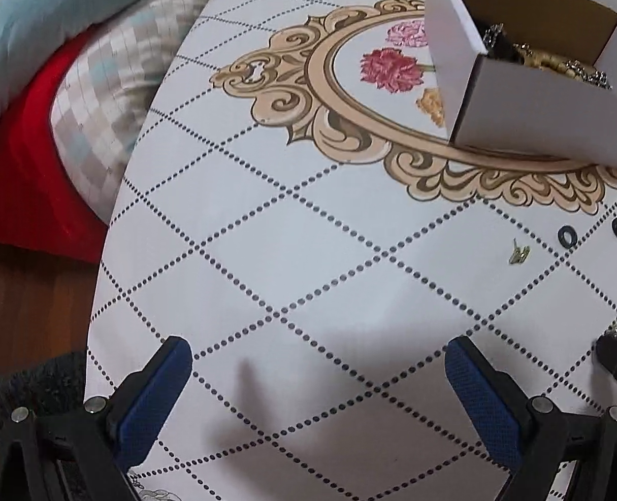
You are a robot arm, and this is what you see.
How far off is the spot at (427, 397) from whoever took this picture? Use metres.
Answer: Approximately 0.133 m
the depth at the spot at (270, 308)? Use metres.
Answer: Approximately 0.159 m
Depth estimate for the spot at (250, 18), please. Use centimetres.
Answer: Approximately 22.9 cm
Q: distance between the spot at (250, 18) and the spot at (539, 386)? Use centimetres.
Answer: Approximately 35.9 cm
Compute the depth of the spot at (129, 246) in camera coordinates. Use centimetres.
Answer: Approximately 18.7 cm
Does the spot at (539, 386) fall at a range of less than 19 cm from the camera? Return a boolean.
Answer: True
